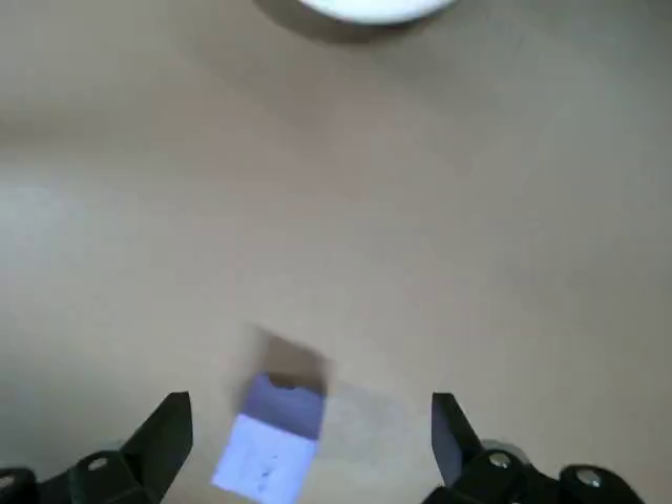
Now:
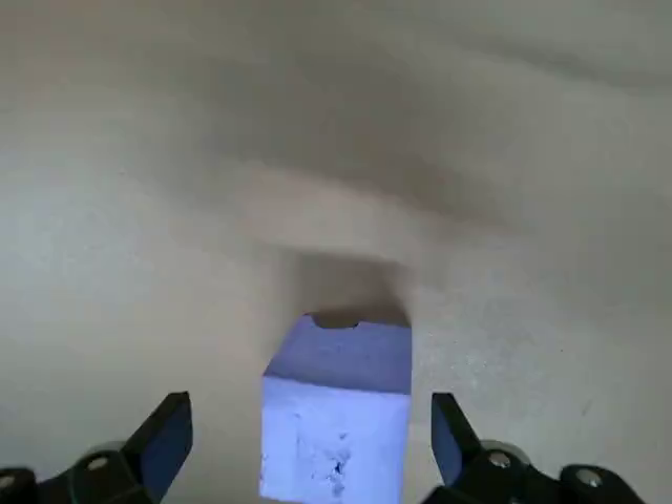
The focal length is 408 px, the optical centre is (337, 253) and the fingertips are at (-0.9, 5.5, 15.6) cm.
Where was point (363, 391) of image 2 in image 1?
[291, 433]
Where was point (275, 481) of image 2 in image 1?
[226, 475]
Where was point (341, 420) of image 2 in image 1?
[275, 448]
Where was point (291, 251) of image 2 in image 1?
[259, 329]
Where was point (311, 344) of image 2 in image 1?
[266, 396]
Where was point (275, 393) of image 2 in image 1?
[241, 424]
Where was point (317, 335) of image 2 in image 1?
[270, 390]
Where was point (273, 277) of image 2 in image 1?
[247, 345]
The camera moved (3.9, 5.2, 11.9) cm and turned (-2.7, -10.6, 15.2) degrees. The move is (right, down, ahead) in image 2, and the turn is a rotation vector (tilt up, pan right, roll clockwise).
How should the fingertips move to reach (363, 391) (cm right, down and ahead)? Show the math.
In image 1: (291, 433)
Lens distortion: small
With the camera's turn undone = (291, 433) rotated by (2.7, 10.6, -15.2) degrees = (412, 408)
Disparity in x = 412 - 363 = 49 px
Pixels from centre = 412 - 337 = 75 px
Depth = (focal length · move right - pixels from centre · move ahead) / disparity = (408 · 3.9 - 75 · 11.9) / 49 = (1591.2 - 892.5) / 49 = 698.7 / 49 = 14.3 cm
Right of the camera = (x - centre x) · depth / focal length = (363 - 337) · 14.3 / 408 = 0.9 cm
Down from the camera = (y - centre y) · depth / focal length = (391 - 253) · 14.3 / 408 = 4.8 cm
Offset = (right, down, depth) - fingertips = (0.9, 4.8, 14.3) - (-0.9, 5.5, 15.6) = (1.8, -0.7, -1.3) cm
Is that point where the fingertips would close? yes
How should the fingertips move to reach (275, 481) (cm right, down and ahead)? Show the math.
In image 1: (226, 475)
Lens distortion: small
With the camera's turn undone = (226, 475) rotated by (2.7, 10.6, -15.2) degrees = (361, 457)
Disparity in x = 361 - 275 = 86 px
Pixels from centre = 361 - 337 = 24 px
Depth = (focal length · move right - pixels from centre · move ahead) / disparity = (408 · 3.9 - 24 · 11.9) / 86 = (1591.2 - 285.6) / 86 = 1305.6 / 86 = 15.2 cm
Right of the camera = (x - centre x) · depth / focal length = (275 - 337) · 15.2 / 408 = -2.3 cm
Down from the camera = (y - centre y) · depth / focal length = (481 - 253) · 15.2 / 408 = 8.5 cm
Offset = (right, down, depth) - fingertips = (-2.3, 8.5, 15.2) - (-0.9, 5.5, 15.6) = (-1.4, 3.0, -0.4) cm
Is that point where the fingertips would close? no
